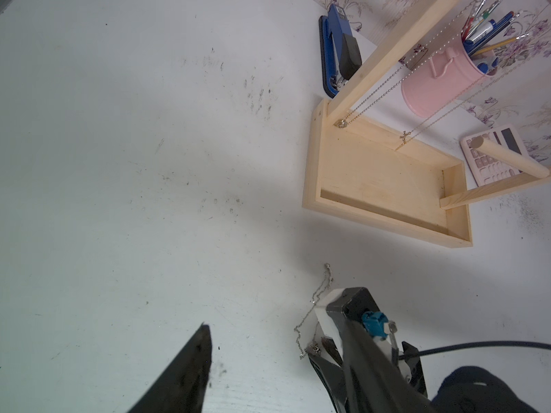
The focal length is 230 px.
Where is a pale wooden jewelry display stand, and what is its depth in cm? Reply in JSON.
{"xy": [401, 191], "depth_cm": 39.9}
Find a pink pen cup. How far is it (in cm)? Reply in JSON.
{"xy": [440, 79], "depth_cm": 40.2}
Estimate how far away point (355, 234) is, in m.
0.346
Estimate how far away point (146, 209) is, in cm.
25.0
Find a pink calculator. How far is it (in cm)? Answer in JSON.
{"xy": [490, 169], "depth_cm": 49.4}
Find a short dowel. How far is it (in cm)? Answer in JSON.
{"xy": [527, 165], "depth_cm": 28.9}
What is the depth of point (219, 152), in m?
0.296
